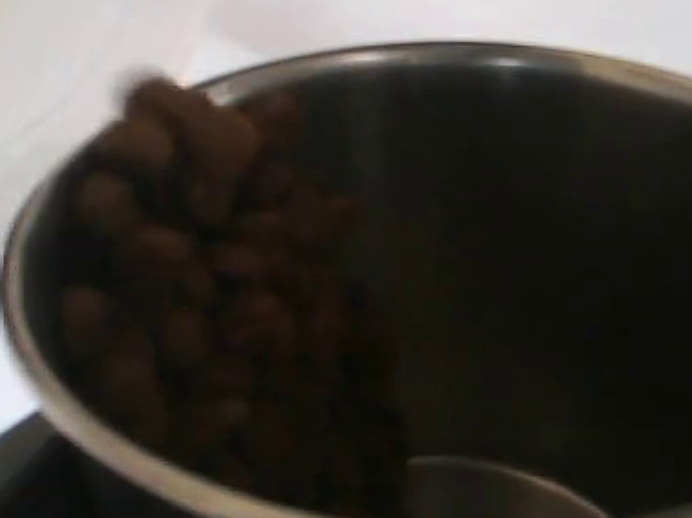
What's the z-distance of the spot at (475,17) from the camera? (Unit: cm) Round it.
33 centimeters
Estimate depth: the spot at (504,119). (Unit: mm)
123 millimeters
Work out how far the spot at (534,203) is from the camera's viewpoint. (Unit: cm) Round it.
13 centimeters
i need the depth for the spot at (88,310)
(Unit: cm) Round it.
10 centimeters
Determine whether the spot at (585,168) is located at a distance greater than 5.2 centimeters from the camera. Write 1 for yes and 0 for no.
1
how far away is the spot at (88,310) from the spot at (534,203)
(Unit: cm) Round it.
6 centimeters
